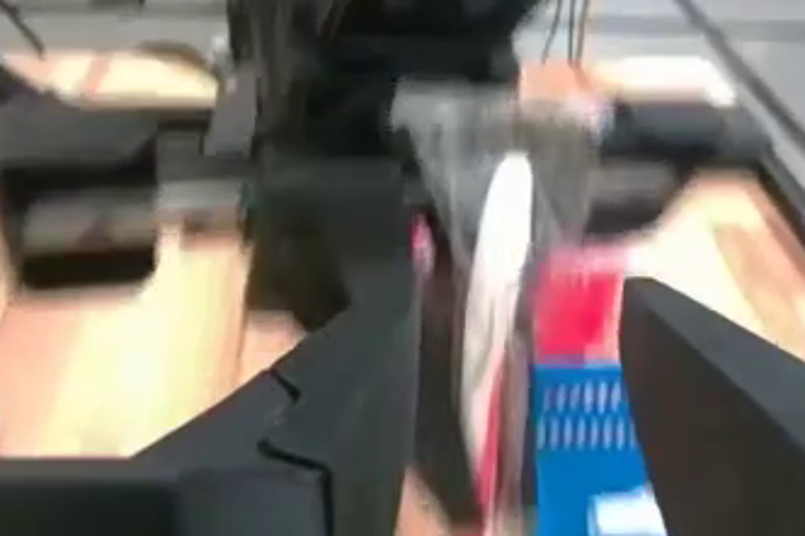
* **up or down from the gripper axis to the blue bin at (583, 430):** Down.
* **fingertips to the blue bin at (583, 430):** 31.7 cm.
